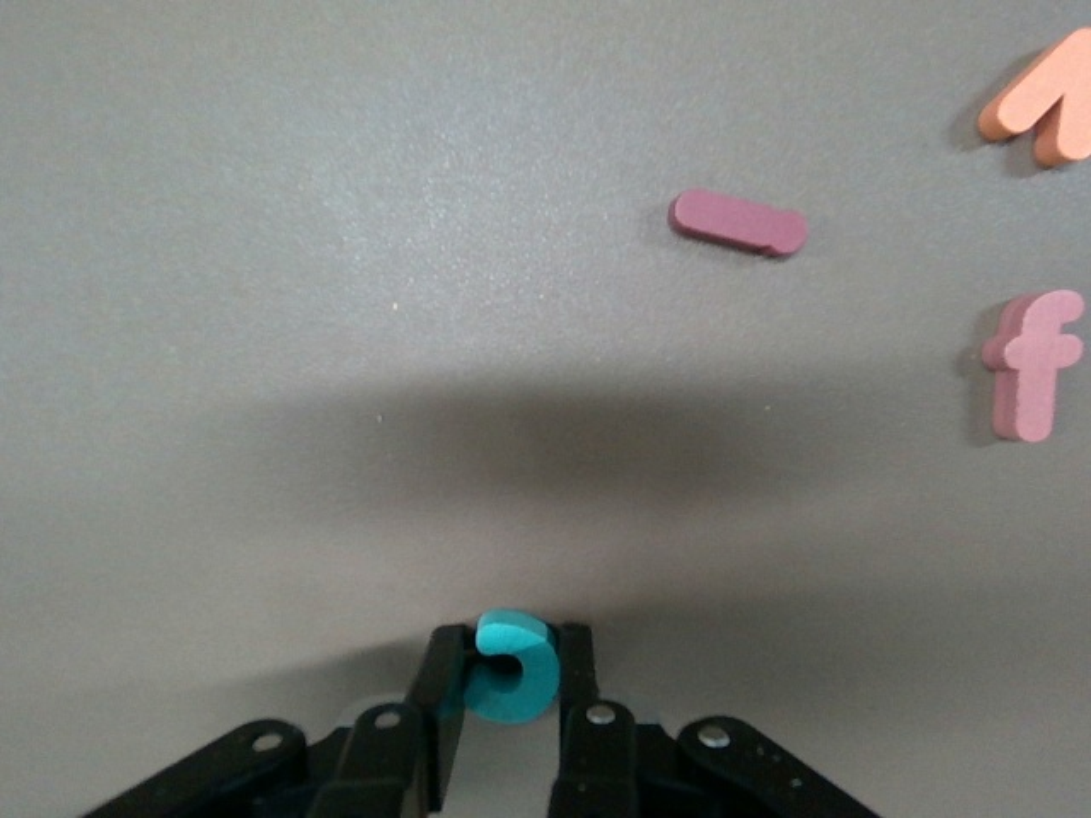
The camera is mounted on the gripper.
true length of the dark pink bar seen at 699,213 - 0.030 m.
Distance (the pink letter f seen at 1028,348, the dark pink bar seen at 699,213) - 0.077 m.
